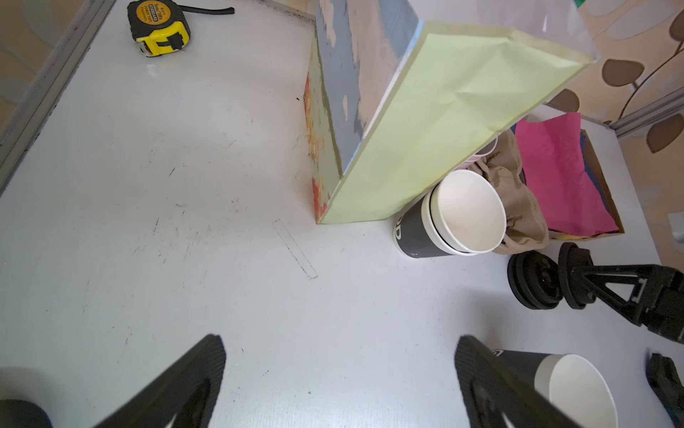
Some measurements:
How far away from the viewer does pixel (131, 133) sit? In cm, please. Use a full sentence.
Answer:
From the lens, pixel (131, 133) is about 30.7 centimetres away.
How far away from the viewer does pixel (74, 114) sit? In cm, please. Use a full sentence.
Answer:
From the lens, pixel (74, 114) is about 29.6 centimetres away.
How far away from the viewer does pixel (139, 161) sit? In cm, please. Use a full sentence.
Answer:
From the lens, pixel (139, 161) is about 29.9 centimetres away.
